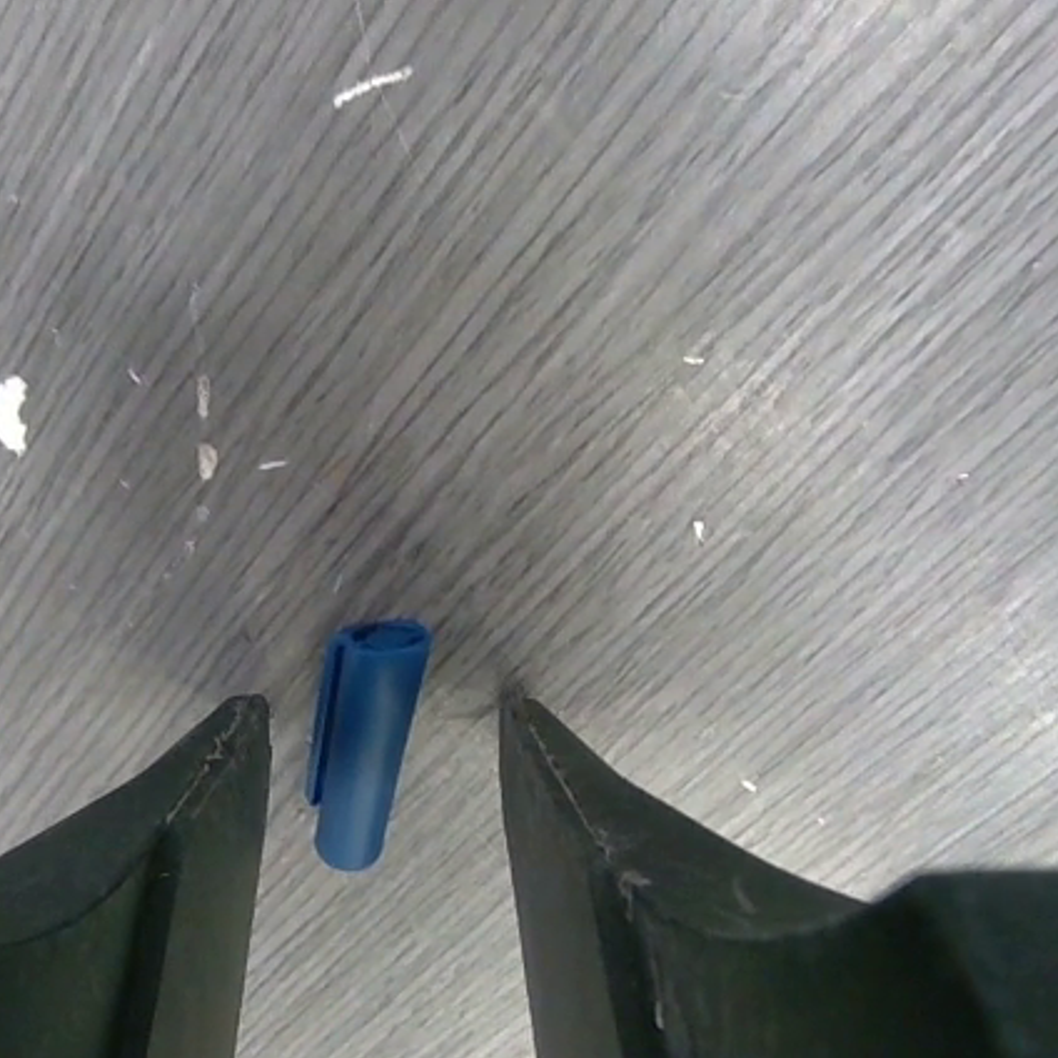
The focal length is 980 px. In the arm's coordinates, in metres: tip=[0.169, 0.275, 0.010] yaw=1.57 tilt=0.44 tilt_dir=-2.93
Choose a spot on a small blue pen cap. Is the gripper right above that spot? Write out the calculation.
Small blue pen cap: pixel (373, 674)
Spot straight below the gripper: (376, 717)
Gap right in the picture: about 0.001 m
Gap up in the picture: about 0.010 m
Picture right, in the arm's axes = (cos(yaw), sin(yaw)) = (cos(1.57), sin(1.57)) = (0.001, 1.000)
Picture up, in the arm's axes = (-sin(yaw), cos(yaw)) = (-1.000, 0.001)
Move = gap right * picture right + gap up * picture up = 0.001 * (0.001, 1.000) + 0.010 * (-1.000, 0.001) = (-0.010, 0.001) m
Target = tip + move = (0.169, 0.275) + (-0.010, 0.001) = (0.159, 0.276) m
Distance to move = sqrt((-0.010)^2 + 0.001^2) = 0.010 m
Lined up (within 0.02 m)? 0.010 < 0.02, so yes
